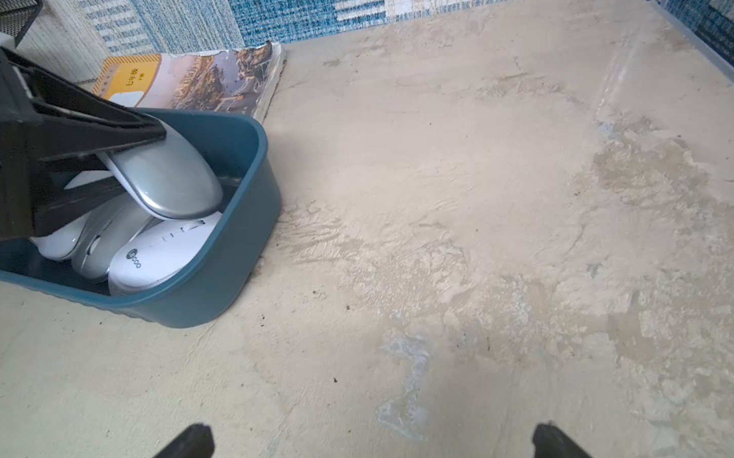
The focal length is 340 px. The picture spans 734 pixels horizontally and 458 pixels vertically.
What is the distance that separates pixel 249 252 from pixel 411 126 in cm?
19.5

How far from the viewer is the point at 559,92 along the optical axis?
344 mm

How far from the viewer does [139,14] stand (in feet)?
1.638

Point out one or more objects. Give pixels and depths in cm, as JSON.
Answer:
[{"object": "silver mouse", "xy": [174, 182], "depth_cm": 24.0}, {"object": "teal storage box", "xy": [227, 277], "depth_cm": 24.3}, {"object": "floor", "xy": [523, 214], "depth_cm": 26.6}]

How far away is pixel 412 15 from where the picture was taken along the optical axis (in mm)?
506

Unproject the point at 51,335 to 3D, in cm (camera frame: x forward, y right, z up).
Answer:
(27.4, -25.3, -8.0)

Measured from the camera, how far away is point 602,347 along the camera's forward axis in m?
0.201

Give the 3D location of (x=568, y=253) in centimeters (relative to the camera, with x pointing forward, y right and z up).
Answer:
(24.1, 14.3, -1.7)

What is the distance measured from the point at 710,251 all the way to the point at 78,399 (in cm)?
44.4

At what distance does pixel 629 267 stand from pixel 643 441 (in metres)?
0.103

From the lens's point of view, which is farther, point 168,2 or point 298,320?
point 168,2

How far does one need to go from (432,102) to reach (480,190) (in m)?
0.125

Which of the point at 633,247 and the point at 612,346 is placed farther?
the point at 633,247

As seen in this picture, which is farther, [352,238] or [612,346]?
[352,238]

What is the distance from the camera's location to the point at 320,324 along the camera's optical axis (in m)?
0.241

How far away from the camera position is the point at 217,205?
27.0 cm

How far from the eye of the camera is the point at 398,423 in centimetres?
19.6

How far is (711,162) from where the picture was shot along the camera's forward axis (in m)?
0.267
